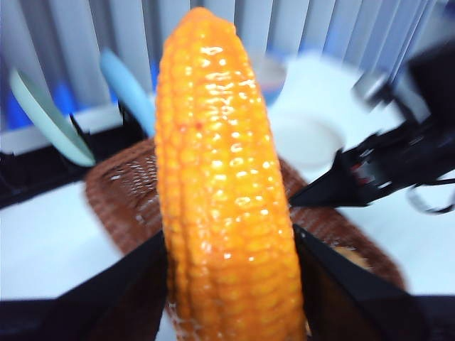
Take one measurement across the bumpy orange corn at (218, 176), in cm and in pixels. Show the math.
Actual size ≈ 4.2 cm
Edge pixels: (158, 182), (280, 171)
Size in the image = √((280 − 158)² + (182 − 171)²) = 122 px
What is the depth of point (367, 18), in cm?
128.2
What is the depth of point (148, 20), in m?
0.79
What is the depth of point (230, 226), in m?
0.10
